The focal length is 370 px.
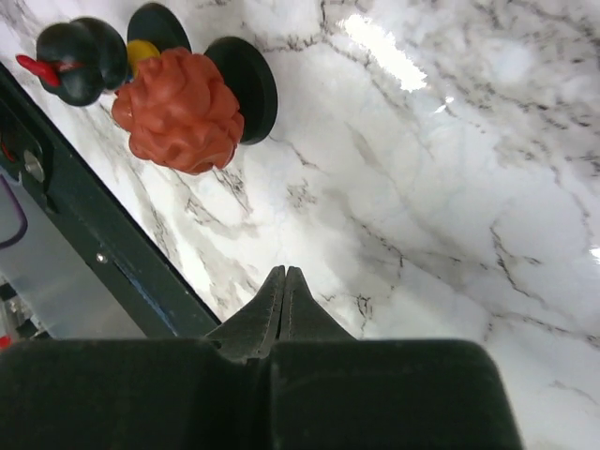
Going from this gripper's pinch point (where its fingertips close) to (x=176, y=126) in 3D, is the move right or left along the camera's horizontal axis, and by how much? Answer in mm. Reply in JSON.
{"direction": "left", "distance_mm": 36}

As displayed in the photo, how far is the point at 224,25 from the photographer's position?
0.507 ft

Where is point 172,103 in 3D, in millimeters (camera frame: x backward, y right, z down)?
(-120, -43, -40)

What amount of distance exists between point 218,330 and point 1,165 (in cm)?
45.4

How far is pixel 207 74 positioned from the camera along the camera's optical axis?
0.420 ft

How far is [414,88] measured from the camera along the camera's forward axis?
4.79 inches

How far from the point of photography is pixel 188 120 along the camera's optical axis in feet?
0.404

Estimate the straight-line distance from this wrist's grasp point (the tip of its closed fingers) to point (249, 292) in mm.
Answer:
89

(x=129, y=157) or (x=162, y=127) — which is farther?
(x=129, y=157)

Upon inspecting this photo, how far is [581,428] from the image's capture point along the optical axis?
0.460 feet

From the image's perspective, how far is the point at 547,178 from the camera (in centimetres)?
11.1

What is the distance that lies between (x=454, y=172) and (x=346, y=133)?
1.69 inches

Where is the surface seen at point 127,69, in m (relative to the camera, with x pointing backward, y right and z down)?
(-0.158, -0.076, -0.068)

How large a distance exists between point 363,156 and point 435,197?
1.24 inches

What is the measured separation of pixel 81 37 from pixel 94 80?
0.016 m

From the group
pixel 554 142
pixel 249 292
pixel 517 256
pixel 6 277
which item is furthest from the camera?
pixel 6 277

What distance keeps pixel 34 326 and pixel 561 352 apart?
2.990ft

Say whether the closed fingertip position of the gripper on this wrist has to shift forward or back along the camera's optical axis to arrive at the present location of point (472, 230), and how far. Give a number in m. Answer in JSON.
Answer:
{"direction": "back", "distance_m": 0.018}

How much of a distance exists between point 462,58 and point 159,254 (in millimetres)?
246

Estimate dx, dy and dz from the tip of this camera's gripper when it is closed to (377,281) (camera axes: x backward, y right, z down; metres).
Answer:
(-0.018, 0.040, 0.005)

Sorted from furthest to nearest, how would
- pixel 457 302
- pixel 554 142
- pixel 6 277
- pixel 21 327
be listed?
pixel 21 327, pixel 6 277, pixel 457 302, pixel 554 142

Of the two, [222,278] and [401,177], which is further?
[222,278]

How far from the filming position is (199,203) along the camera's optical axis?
0.221 metres

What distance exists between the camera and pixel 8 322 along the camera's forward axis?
2.352ft

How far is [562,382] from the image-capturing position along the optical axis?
13.6 cm

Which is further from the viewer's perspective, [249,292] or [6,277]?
[6,277]

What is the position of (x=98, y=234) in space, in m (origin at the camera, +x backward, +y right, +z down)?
(-0.331, -0.184, 0.007)
